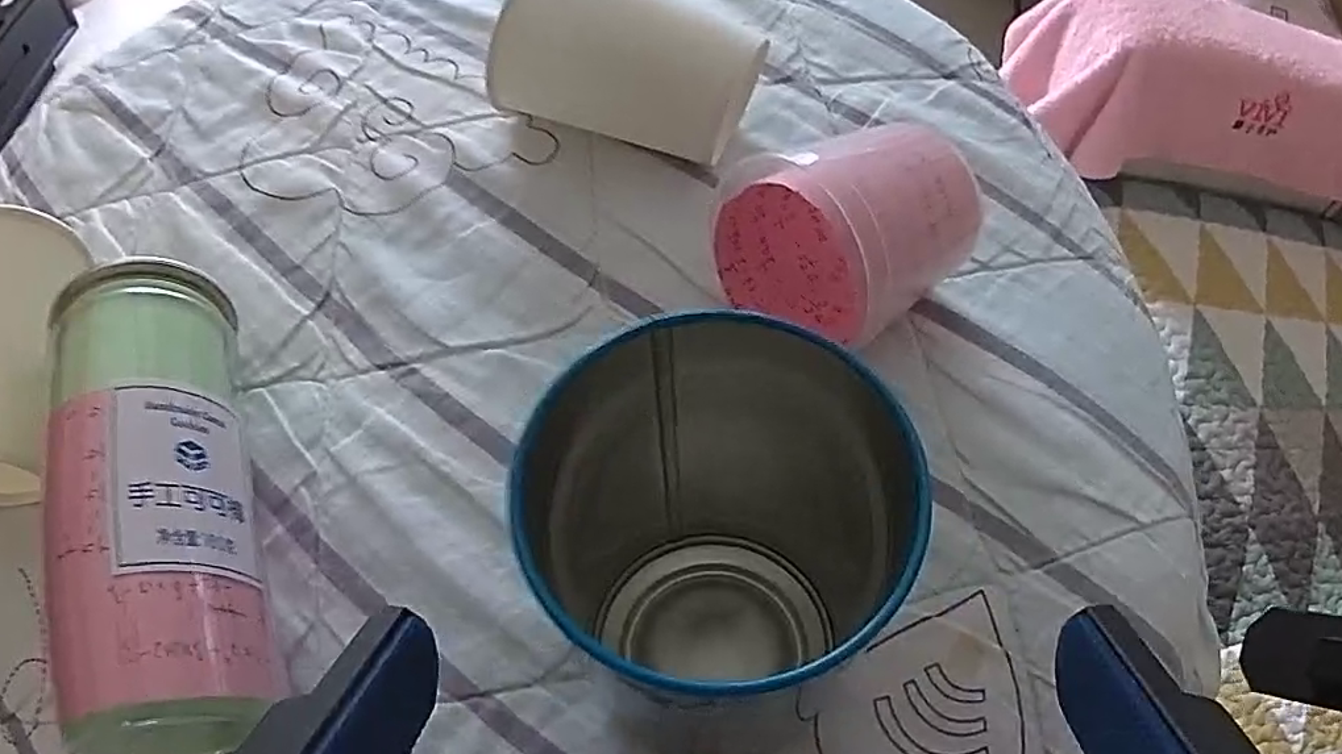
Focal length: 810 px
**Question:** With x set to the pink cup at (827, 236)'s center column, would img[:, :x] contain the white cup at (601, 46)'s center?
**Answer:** yes

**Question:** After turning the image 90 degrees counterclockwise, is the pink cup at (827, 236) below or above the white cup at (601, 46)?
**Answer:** above

